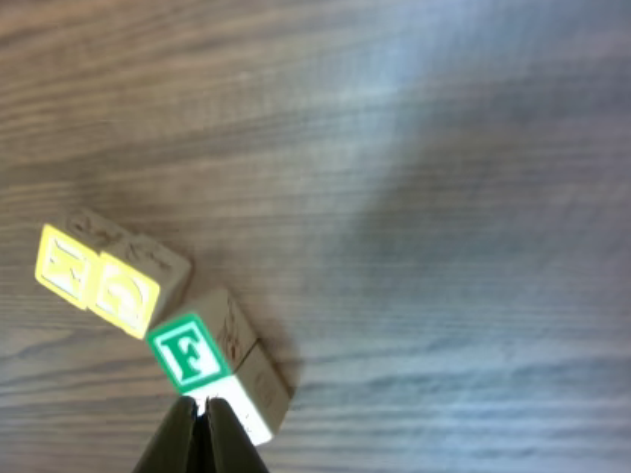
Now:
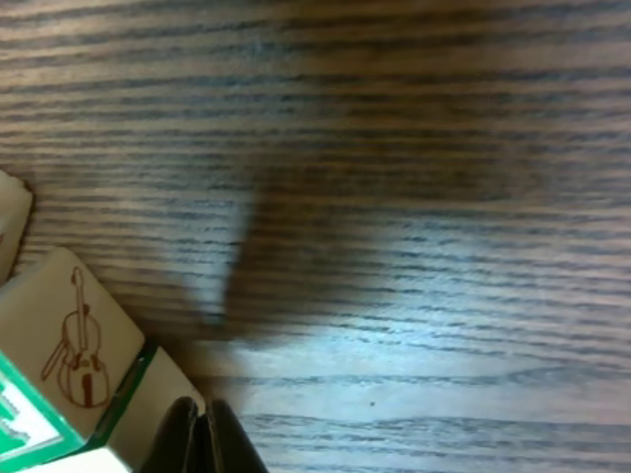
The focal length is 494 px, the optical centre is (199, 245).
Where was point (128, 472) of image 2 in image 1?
[241, 391]
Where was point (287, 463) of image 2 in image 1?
[328, 417]
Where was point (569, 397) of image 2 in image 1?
[461, 359]
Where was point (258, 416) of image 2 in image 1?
[309, 385]
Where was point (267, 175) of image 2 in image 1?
[303, 253]
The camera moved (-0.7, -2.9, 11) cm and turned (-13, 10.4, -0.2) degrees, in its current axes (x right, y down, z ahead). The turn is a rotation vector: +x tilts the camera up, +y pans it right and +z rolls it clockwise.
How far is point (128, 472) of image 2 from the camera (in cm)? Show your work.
Match in image 1: (241, 391)
Lens distortion: small
Corrected for the turn = (241, 391) rotated by (13, -10.4, 0.2) degrees = (151, 275)
Parallax in y = 275 - 472 = -197 px
Pixels from centre = 275 - 245 = 30 px
Depth = (focal length * move down - pixels from centre * move ahead) / parallax = (494 * (-2.9) - 30 * 11) / (-197) = (-1432.6 - 330) / (-197) = -1762.6 / (-197) = 8.9 cm
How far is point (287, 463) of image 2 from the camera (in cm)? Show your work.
Match in image 1: (328, 417)
Lens distortion: small
Corrected for the turn = (328, 417) rotated by (13, -10.4, 0.2) degrees = (231, 296)
Parallax in y = 296 - 463 = -167 px
Pixels from centre = 296 - 245 = 51 px
Depth = (focal length * move down - pixels from centre * move ahead) / parallax = (494 * (-2.9) - 51 * 11) / (-167) = (-1432.6 - 561) / (-167) = -1993.6 / (-167) = 11.9 cm
